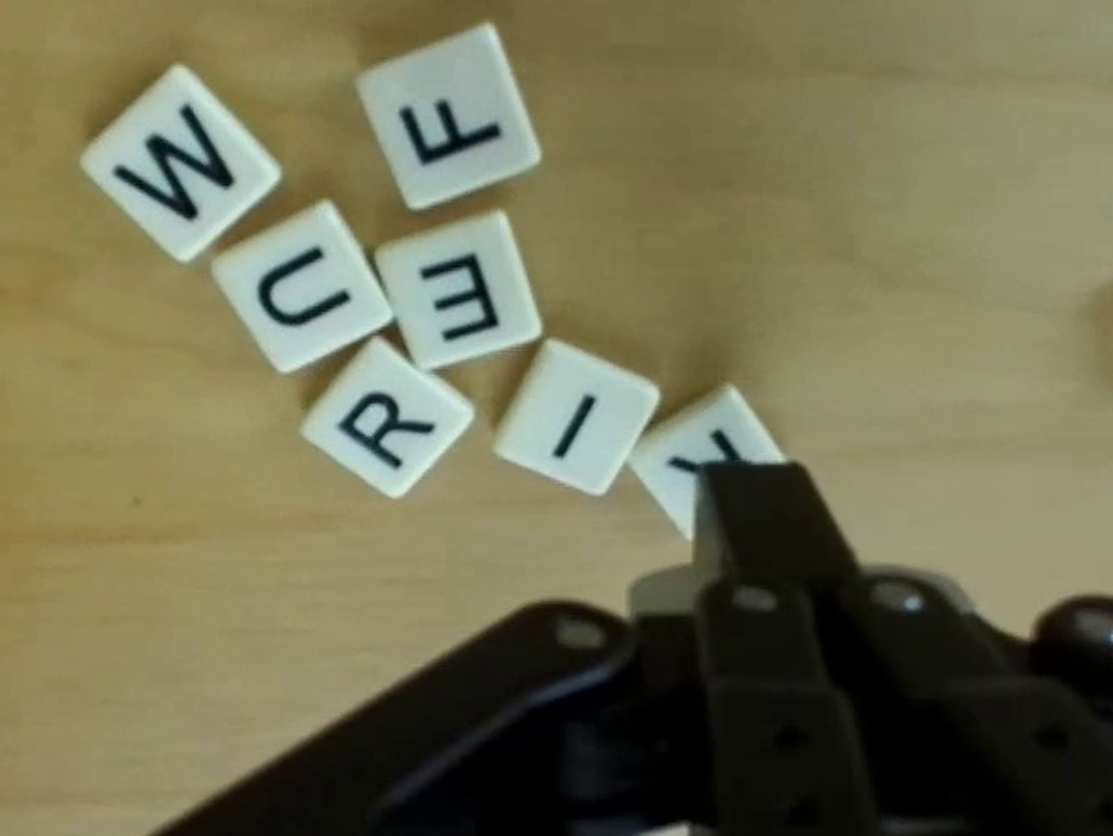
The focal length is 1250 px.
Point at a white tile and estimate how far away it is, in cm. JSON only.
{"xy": [439, 92], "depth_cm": 15.6}
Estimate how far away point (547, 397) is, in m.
0.18
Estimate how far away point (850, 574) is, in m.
0.14
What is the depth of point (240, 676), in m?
0.20
